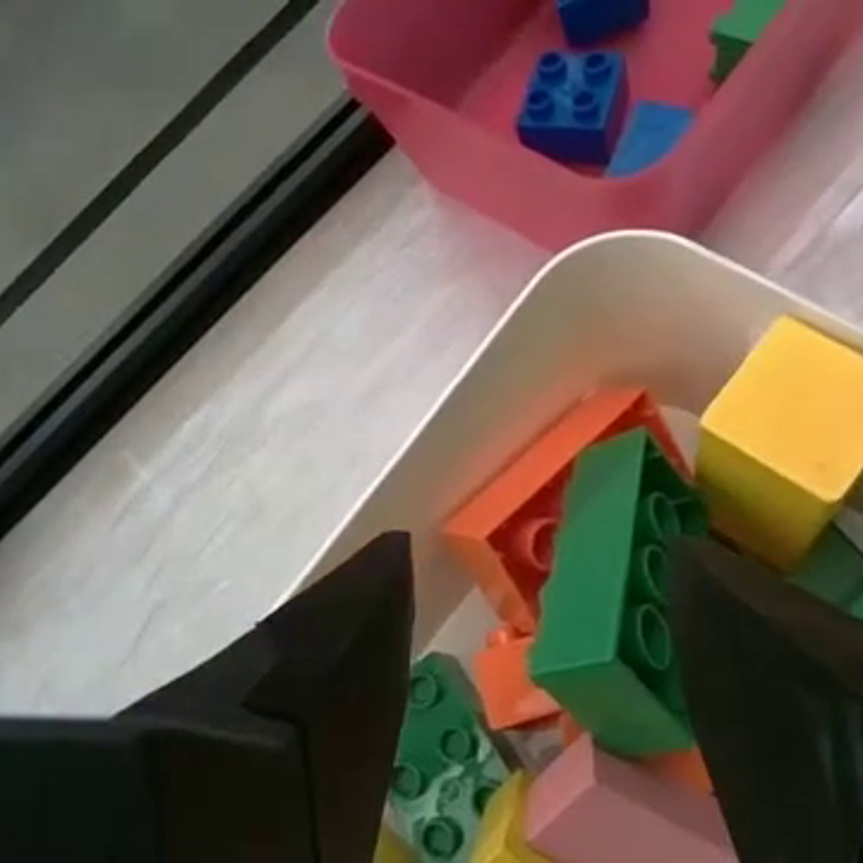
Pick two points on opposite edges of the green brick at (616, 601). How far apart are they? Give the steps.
Actual size ≈ 6.9 cm
Endpoints: (606, 750), (628, 432)
Apparent size = √((628 - 606)² + (750 - 432)²) = 319 px
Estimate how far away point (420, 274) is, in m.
0.287
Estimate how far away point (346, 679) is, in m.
0.071
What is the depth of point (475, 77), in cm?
29.9
